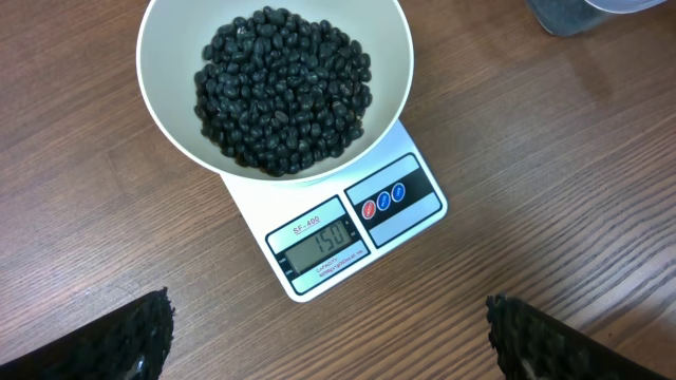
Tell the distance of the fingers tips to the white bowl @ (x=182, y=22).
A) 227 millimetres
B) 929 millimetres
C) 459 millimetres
A

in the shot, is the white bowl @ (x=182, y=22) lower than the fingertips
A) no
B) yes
A

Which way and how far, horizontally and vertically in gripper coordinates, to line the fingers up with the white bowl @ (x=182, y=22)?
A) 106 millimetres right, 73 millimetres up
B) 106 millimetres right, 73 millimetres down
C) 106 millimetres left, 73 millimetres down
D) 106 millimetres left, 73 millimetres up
D

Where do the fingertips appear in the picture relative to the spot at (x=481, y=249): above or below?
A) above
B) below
B

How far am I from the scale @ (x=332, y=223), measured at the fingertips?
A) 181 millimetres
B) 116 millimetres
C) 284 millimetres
A

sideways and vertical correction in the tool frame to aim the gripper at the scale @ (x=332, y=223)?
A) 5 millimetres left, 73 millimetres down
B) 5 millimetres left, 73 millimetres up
A

